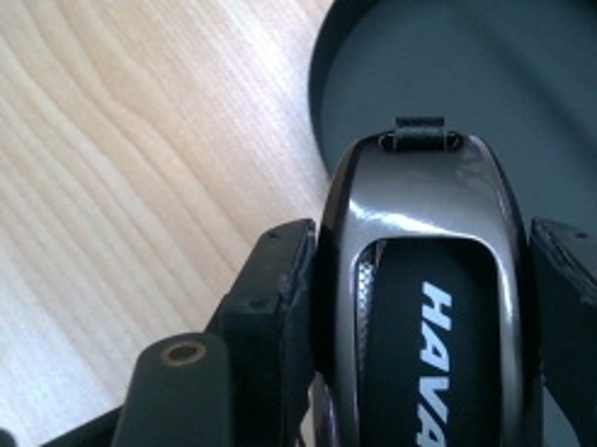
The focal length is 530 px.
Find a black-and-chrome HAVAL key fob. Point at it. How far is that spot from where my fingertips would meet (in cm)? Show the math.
Where the fingertips would meet: pixel (419, 261), depth ≈ 11.2 cm
Black-and-chrome HAVAL key fob: pixel (425, 387), depth ≈ 8.4 cm
Ahead = object depth - fingertip depth = 8.4 - 11.2 = -2.8 cm
Right of the fingertips ≈ -0.1 cm
Down from the fingertips ≈ 1.8 cm
Distance = sqrt(ahead^2 + right^2 + down^2) = sqrt((-2.8)^2 + (-0.1)^2 + 1.8^2) = 3.3 cm
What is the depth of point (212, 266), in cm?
20.4
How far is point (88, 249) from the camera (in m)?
0.21
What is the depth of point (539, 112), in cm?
21.6
